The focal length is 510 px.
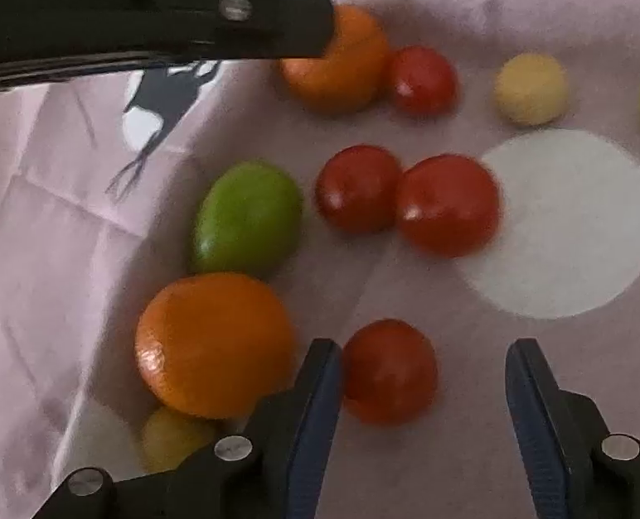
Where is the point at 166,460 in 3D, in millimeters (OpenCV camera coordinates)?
(-48, 60, 141)

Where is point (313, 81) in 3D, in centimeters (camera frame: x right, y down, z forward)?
(-0.4, -6.5, 18.0)

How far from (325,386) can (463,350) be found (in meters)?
0.053

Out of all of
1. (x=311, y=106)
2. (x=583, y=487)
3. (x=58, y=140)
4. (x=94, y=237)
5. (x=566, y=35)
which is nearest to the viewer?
(x=583, y=487)

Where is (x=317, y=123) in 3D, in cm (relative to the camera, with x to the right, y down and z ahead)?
(-0.2, -5.4, 20.1)

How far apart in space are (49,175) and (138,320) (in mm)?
153

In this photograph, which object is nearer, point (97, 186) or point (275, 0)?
point (275, 0)

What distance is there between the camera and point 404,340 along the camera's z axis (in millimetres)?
128

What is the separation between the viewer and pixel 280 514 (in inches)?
2.84

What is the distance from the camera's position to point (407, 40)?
7.30 inches

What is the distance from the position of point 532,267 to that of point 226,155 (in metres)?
0.114

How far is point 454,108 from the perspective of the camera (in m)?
0.179

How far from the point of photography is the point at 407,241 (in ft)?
0.539

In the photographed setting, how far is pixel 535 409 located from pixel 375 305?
0.246ft

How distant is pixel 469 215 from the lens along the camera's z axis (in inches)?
5.53

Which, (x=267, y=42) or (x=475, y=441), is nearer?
(x=267, y=42)

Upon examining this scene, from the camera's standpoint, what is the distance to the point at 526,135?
0.536ft

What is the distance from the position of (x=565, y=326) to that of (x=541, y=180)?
5.1cm

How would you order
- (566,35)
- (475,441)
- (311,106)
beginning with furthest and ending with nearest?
(311,106) > (566,35) > (475,441)

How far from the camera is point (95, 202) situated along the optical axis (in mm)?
239

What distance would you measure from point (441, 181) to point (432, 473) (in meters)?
0.084

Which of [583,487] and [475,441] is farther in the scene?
[475,441]

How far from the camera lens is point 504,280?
0.477 ft
